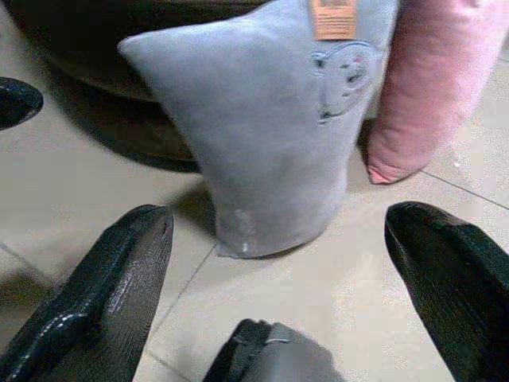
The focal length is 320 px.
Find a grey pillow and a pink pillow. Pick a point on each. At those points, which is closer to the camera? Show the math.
Grey pillow: at (266, 101), depth ≈ 31.1 cm
Pink pillow: at (448, 40), depth ≈ 45.7 cm
Depths: 31.1 < 45.7
Closer to the camera: grey pillow
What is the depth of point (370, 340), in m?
0.497
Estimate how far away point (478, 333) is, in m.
0.066
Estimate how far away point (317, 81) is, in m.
0.313
